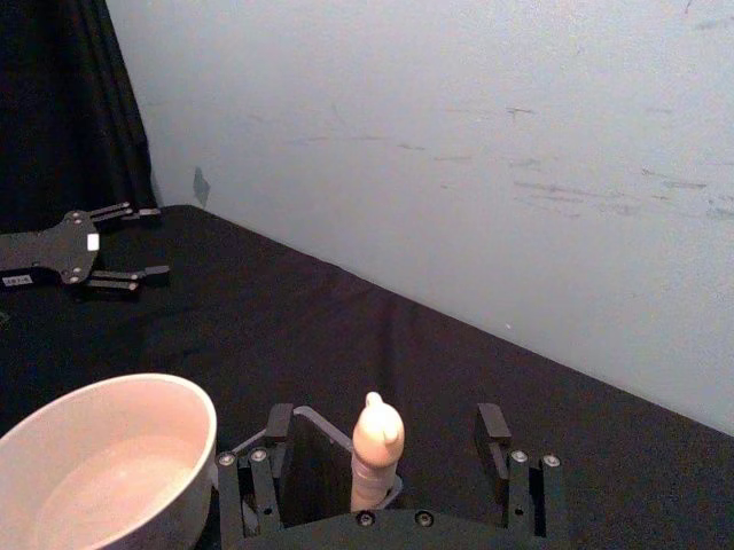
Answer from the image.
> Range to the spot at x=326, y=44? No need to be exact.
About 0.49 meters from the camera.
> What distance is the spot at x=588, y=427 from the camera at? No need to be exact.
0.35 meters from the camera.
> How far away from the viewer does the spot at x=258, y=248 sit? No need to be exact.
Maybe 0.68 meters.
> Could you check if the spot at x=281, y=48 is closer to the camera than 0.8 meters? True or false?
True.
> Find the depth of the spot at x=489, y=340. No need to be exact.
It's 0.45 meters away.
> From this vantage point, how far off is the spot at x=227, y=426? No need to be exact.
Approximately 0.36 meters.
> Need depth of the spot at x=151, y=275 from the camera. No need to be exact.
About 0.37 meters from the camera.
